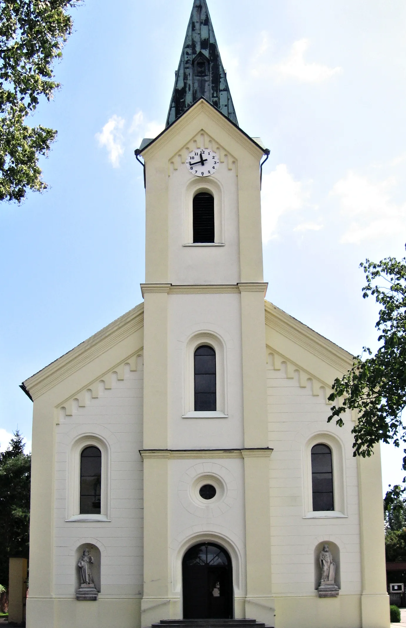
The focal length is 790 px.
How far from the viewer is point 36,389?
2358cm

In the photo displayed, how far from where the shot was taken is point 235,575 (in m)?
21.7

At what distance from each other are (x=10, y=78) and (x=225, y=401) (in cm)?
1085

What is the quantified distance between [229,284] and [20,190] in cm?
797

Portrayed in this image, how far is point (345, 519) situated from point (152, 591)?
19.1ft

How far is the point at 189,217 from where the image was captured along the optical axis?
2492 centimetres

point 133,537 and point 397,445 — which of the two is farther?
point 133,537

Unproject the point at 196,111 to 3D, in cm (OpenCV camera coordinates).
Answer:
(-21, -659, 2552)

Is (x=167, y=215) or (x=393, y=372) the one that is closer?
(x=393, y=372)

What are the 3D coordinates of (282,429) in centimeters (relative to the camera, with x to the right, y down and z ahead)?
(235, 340, 2325)

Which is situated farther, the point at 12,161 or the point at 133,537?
the point at 133,537

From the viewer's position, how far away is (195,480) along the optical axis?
2242 cm

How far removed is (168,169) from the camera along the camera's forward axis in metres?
25.1

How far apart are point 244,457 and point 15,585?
28.8ft

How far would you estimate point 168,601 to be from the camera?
2127 centimetres

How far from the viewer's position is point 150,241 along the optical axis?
24.3 metres

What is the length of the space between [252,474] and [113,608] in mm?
5340

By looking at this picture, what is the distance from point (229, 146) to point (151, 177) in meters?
2.70

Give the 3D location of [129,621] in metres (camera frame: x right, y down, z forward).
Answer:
(-2.04, 8.51, 21.82)

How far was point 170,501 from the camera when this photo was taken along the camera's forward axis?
72.6 ft

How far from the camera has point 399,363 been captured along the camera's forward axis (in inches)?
622
